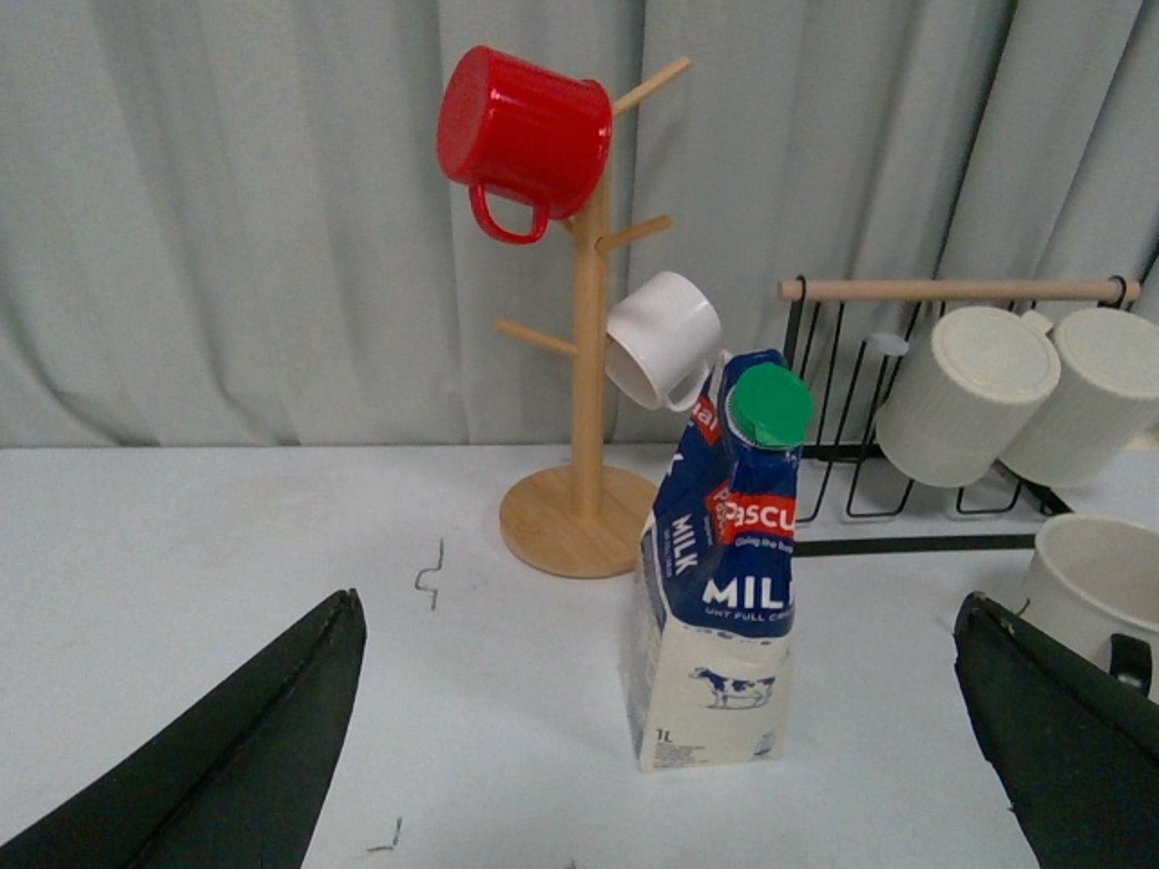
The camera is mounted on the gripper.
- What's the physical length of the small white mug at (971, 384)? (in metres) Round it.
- around 0.13 m
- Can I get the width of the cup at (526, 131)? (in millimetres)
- around 88 mm
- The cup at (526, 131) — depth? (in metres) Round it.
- around 0.35 m
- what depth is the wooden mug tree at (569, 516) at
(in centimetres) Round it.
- around 53 cm
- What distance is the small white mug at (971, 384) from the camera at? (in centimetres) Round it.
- around 42 cm
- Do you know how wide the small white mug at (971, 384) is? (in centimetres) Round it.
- around 8 cm
